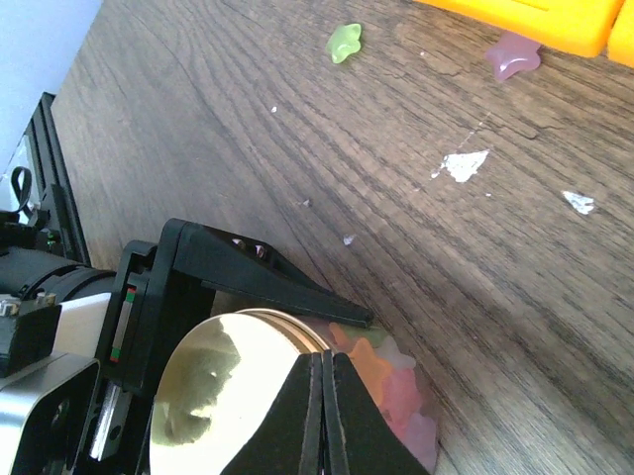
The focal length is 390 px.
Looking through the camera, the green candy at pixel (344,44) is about 19.7 cm away.
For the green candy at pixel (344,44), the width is 2.0 cm.
